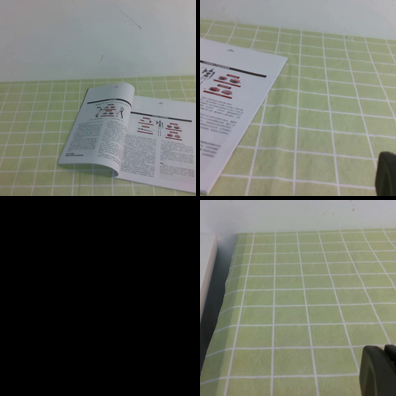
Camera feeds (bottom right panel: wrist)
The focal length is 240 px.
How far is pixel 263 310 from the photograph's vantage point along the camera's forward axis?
362 millimetres

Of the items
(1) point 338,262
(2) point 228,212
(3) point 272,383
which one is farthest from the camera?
(2) point 228,212

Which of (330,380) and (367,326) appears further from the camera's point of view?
(367,326)

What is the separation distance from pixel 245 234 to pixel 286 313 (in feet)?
0.917

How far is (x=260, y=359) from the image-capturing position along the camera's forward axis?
0.294 meters

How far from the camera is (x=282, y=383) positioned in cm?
27.1

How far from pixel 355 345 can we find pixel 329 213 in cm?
34.4

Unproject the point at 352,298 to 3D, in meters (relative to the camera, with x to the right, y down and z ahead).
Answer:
(0.085, 0.002, 0.385)

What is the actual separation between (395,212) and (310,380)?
1.475 ft

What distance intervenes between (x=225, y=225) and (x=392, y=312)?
0.403 meters

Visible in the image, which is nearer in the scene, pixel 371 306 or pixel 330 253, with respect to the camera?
pixel 371 306

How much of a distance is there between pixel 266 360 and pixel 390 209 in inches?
17.58

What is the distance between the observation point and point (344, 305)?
0.373 metres

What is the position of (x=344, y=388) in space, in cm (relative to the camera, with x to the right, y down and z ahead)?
(5.0, 9.8, 26.8)

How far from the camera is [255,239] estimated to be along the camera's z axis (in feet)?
1.776

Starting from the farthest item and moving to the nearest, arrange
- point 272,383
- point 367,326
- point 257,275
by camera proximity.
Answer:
point 257,275 > point 367,326 > point 272,383

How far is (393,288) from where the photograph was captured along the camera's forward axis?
0.406m

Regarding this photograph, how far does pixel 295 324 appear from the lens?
0.340 meters

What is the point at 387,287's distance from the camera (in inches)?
16.01

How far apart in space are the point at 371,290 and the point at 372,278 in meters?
0.037

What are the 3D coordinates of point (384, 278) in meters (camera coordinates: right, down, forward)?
(0.147, -0.033, 0.427)

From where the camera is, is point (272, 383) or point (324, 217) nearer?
point (272, 383)

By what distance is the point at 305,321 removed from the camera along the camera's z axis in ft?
1.131
